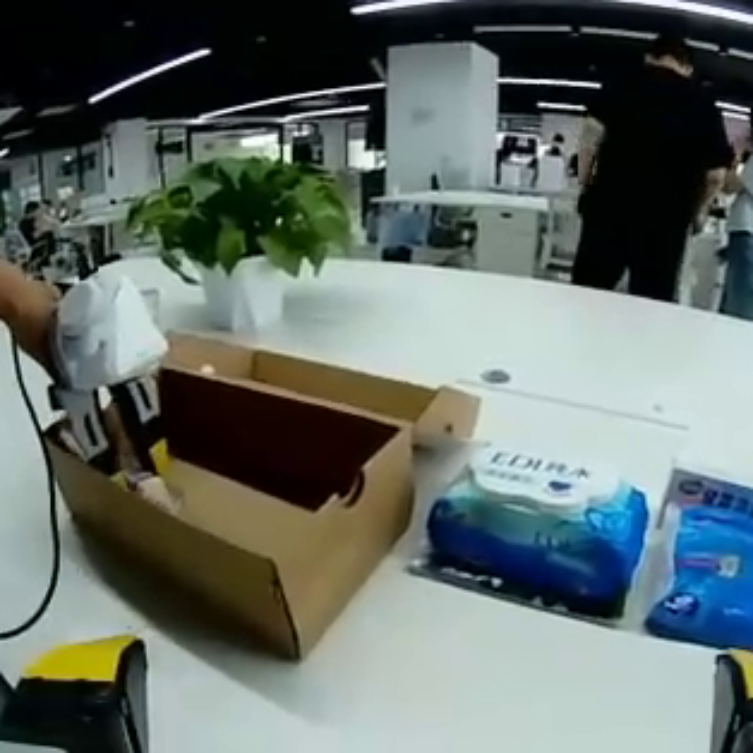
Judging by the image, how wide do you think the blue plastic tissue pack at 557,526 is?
9.3 cm
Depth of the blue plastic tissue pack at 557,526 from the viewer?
31.6 cm
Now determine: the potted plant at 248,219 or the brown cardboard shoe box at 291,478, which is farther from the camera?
the potted plant
